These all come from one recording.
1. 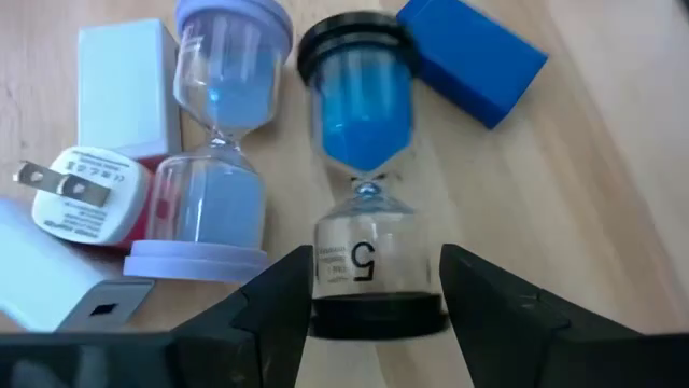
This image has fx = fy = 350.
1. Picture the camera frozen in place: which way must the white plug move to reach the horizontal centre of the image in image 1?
right
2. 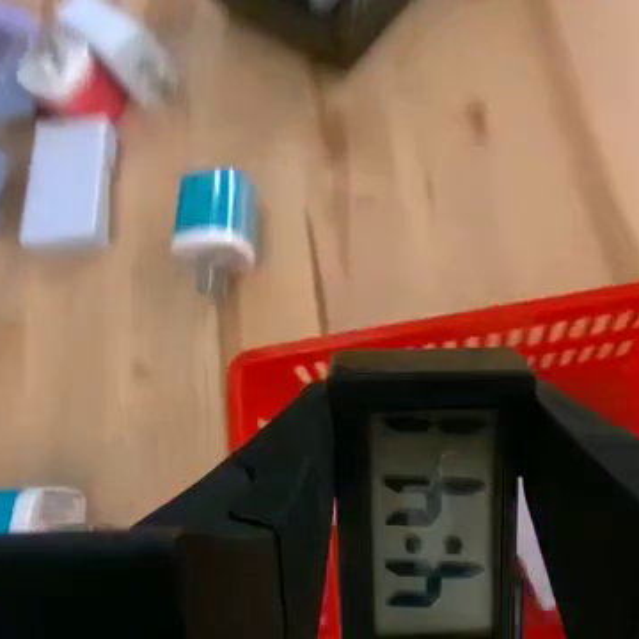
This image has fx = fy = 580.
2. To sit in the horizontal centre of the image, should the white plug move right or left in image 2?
right
